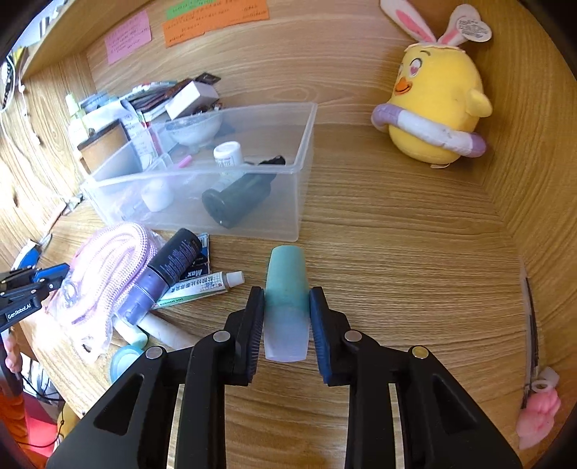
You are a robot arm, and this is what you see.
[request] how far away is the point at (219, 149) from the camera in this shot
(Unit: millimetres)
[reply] Estimated at 209 millimetres.
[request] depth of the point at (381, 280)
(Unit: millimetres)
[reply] Estimated at 152 millimetres.
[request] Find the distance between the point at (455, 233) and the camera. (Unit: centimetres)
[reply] Its depth is about 16.9 centimetres.
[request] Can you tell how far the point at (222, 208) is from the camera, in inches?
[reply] Roughly 6.7 inches from the viewpoint.
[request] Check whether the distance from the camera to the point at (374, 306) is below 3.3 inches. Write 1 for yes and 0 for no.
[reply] 0
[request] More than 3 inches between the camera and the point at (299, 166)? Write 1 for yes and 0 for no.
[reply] 1
